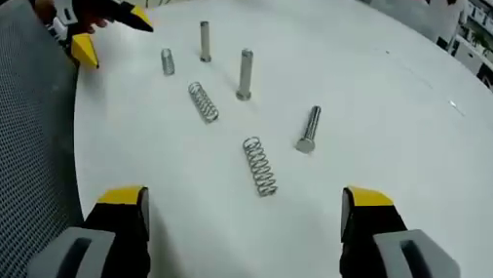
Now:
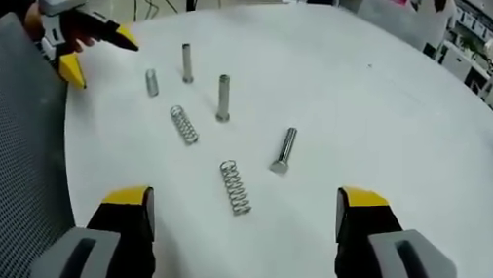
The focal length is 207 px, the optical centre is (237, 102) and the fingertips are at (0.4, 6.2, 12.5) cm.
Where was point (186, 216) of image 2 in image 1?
[206, 197]
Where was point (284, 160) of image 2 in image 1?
[310, 137]
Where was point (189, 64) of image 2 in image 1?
[207, 43]
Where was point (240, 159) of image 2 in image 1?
[263, 136]
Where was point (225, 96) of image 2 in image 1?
[247, 72]
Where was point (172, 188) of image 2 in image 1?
[191, 168]
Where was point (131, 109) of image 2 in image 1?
[145, 88]
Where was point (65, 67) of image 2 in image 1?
[77, 47]
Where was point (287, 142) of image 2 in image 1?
[312, 120]
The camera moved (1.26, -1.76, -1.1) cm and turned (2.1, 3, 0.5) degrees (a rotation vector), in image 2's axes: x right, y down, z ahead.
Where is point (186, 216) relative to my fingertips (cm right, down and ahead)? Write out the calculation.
Match in image 1: (206, 197)
Lens distortion: too large to triangulate
Depth ≈ 15.3 cm
Right of the camera ≈ -4.3 cm
Down from the camera ≈ 9.6 cm
From the fingertips = (right, down, depth) - fingertips = (-4.3, 9.6, 15.3) - (0.4, 6.2, 12.5) = (-4.7, 3.4, 2.8) cm
Between the fingers? no
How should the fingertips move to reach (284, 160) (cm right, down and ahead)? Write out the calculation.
Match in image 1: (310, 137)
Lens distortion: too large to triangulate
Depth ≈ 19.8 cm
Right of the camera ≈ 4.7 cm
Down from the camera ≈ 5.8 cm
From the fingertips = (right, down, depth) - fingertips = (4.7, 5.8, 19.8) - (0.4, 6.2, 12.5) = (4.3, -0.4, 7.3) cm
Between the fingers? no
